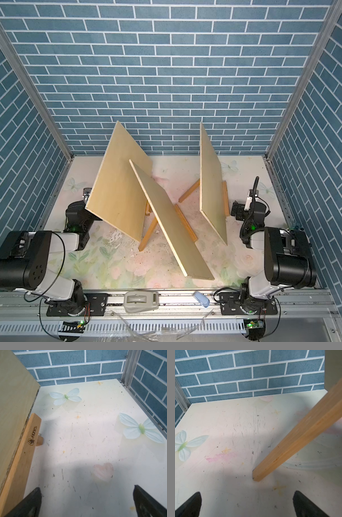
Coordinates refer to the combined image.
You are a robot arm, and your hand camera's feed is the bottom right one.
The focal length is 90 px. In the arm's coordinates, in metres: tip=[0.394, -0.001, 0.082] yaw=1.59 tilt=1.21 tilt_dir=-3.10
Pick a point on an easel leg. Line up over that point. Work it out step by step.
Easel leg: at (318, 422)
Where the gripper would land: (251, 506)
Offset right in the image ≈ 0.066 m
Offset up in the image ≈ 0.035 m
Image right, in the arm's axes = (cos(yaw), sin(yaw)) = (cos(1.59), sin(1.59)) = (-0.019, 1.000)
Image up, in the arm's axes = (-sin(yaw), cos(yaw)) = (-1.000, -0.019)
Move = offset right × image right + offset up × image up = 0.066 × (-0.019, 1.000) + 0.035 × (-1.000, -0.019) = (-0.036, 0.065) m
Target = tip + move = (0.394, -0.001) + (-0.036, 0.065) = (0.358, 0.064) m
Distance to move = √((-0.036)² + 0.065²) = 0.074 m
Lined up already (within 0.02 m)? 0.074 ≥ 0.02, so no
